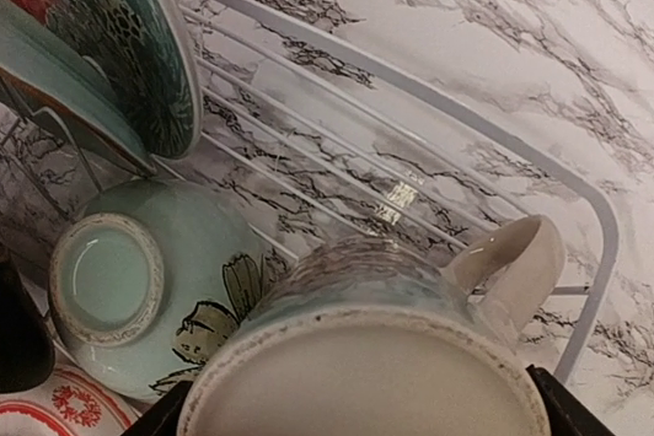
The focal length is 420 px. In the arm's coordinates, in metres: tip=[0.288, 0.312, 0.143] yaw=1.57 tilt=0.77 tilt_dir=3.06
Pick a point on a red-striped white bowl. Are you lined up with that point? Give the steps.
Red-striped white bowl: at (42, 432)
Going straight down, the gripper lands at: (355, 405)
Error right in the picture ≈ -0.131 m
Error up in the picture ≈ -0.038 m
Picture right, in the arm's axes = (cos(yaw), sin(yaw)) = (cos(1.57), sin(1.57)) = (0.001, 1.000)
Picture up, in the arm's axes = (-sin(yaw), cos(yaw)) = (-1.000, 0.001)
Move = error right · picture right + error up · picture up = -0.131 · (0.001, 1.000) + (-0.038) · (-1.000, 0.001) = (0.038, -0.131) m
New position = tip + move = (0.288, 0.312) + (0.038, -0.131) = (0.326, 0.181) m
Distance to move = √(0.038² + (-0.131)²) = 0.136 m
Lined up (within 0.02 m)? 0.136 ≥ 0.02, so no
